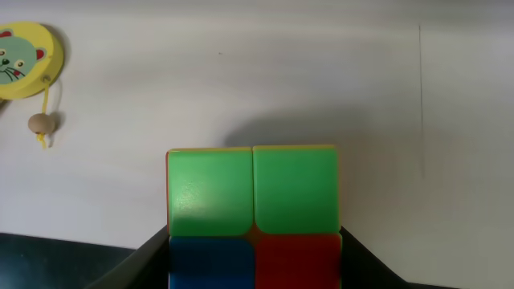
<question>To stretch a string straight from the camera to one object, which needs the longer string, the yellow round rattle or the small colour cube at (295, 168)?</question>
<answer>the yellow round rattle</answer>
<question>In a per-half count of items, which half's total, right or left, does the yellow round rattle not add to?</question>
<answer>right</answer>
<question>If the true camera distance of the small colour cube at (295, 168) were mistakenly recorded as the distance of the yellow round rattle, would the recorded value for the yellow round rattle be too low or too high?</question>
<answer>too low</answer>
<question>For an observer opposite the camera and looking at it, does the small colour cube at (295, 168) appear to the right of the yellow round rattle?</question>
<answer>no</answer>
